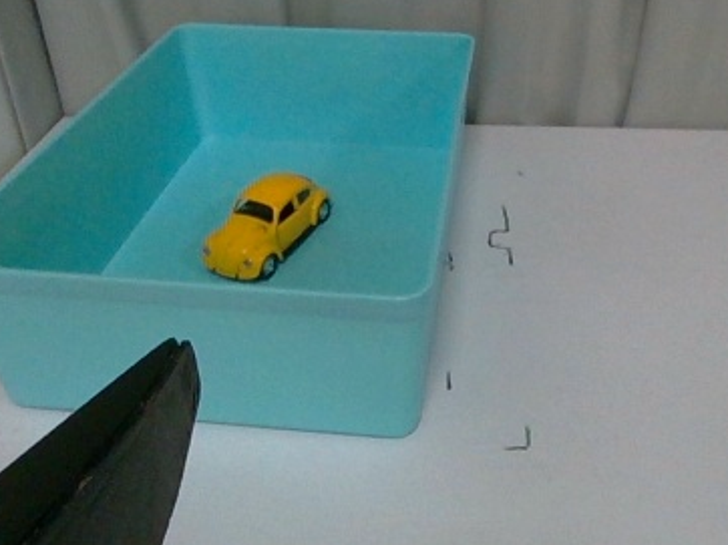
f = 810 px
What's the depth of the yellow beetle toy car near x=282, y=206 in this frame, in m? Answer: Depth: 0.507 m.
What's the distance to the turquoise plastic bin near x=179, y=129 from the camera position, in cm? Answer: That's 61.3 cm.
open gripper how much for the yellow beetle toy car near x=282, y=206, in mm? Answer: Somewhere near 45 mm.
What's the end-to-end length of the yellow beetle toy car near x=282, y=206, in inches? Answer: Roughly 3.3 in at its longest.
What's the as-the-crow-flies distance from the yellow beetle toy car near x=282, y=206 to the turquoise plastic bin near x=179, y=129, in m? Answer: Roughly 0.155 m.
